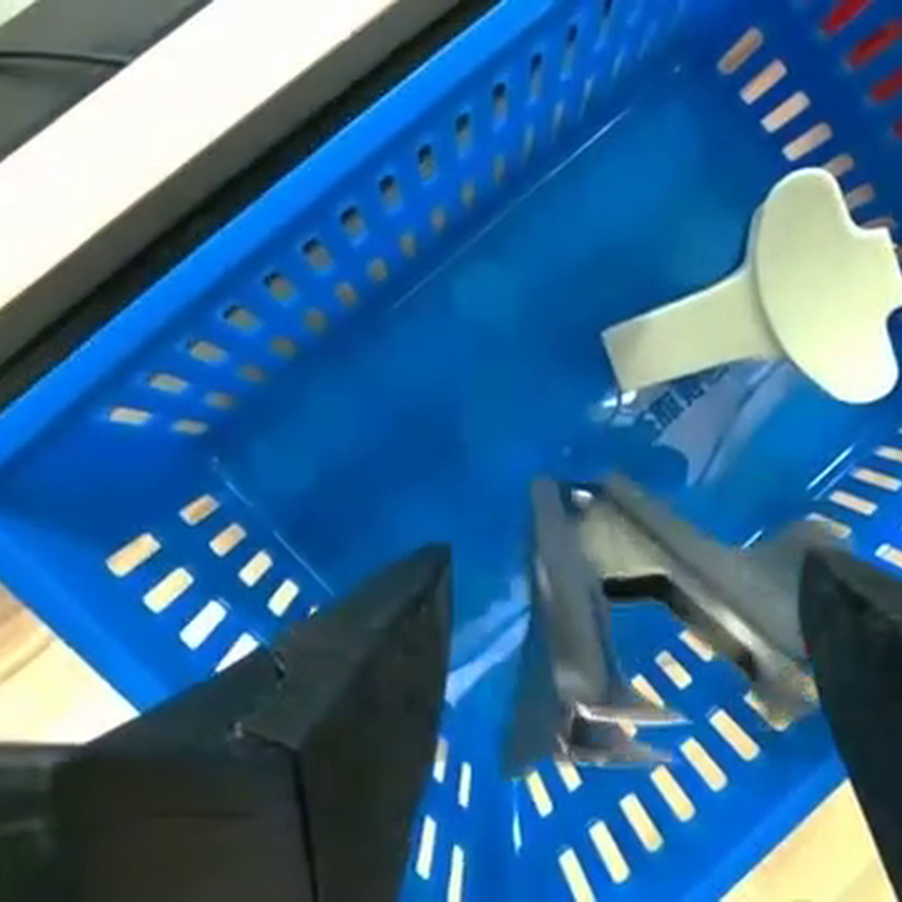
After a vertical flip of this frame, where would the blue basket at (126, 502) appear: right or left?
Left

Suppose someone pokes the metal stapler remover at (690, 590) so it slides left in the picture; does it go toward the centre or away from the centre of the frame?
Toward the centre

